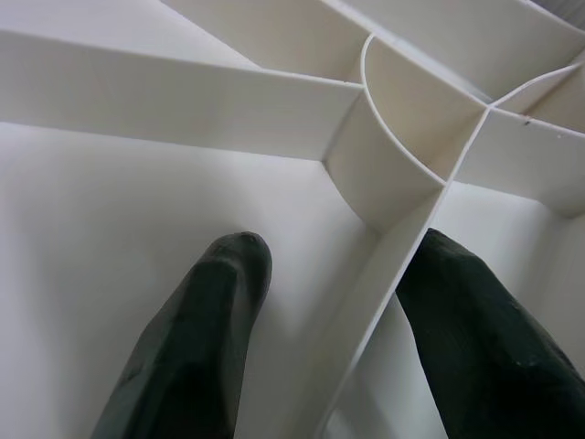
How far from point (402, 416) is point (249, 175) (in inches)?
3.14

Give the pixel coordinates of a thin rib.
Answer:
(384, 275)

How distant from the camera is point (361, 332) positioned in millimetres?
79

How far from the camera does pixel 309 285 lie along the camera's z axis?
4.24 inches

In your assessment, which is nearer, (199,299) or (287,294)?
(199,299)

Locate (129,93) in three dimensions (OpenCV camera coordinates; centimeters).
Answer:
(-4.3, -3.3, 9.7)

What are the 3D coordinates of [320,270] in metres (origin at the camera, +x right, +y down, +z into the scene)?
(0.007, 0.015, 0.111)

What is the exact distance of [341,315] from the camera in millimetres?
100

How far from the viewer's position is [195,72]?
0.299 feet

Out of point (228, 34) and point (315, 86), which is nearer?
point (315, 86)

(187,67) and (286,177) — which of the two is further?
(286,177)

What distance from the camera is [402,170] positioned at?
0.098 meters

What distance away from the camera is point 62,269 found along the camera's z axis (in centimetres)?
9.5

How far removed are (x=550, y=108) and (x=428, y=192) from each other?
0.266ft

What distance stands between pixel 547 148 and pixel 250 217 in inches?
3.64

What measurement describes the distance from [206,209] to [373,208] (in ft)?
0.166

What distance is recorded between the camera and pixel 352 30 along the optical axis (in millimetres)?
114

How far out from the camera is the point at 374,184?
0.109m
